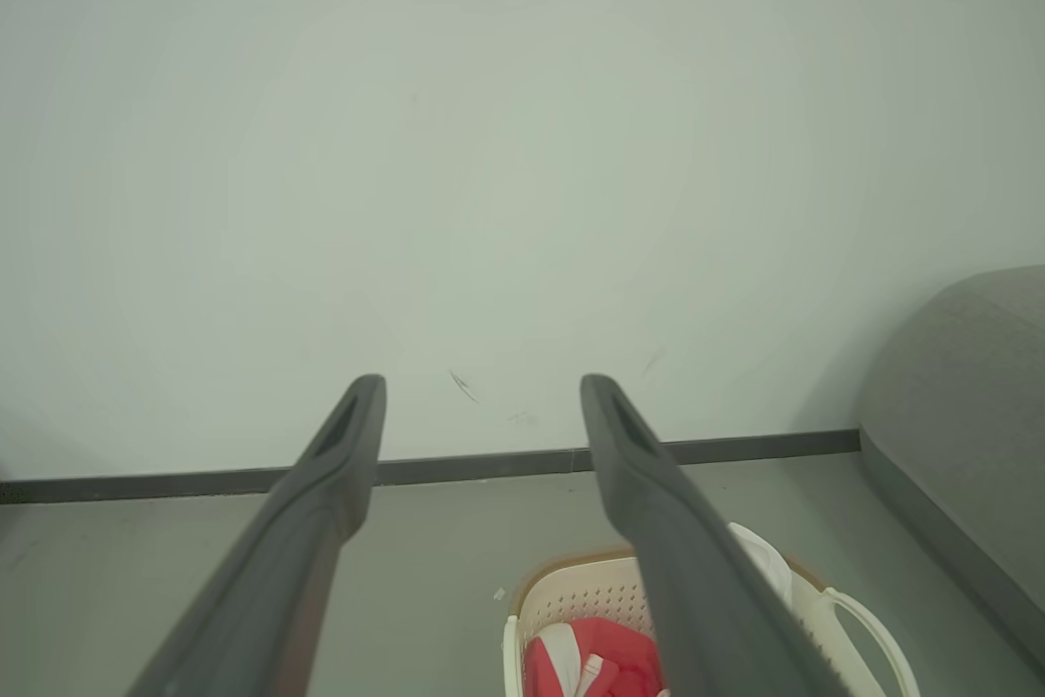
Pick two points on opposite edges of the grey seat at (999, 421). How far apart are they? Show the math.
Physical size ≈ 38.0 cm
Edges: (999, 271), (999, 618)
Apparent size = 618 - 271 = 347 px
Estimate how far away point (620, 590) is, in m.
0.472
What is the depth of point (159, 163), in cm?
51.4
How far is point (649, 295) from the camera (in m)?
0.620
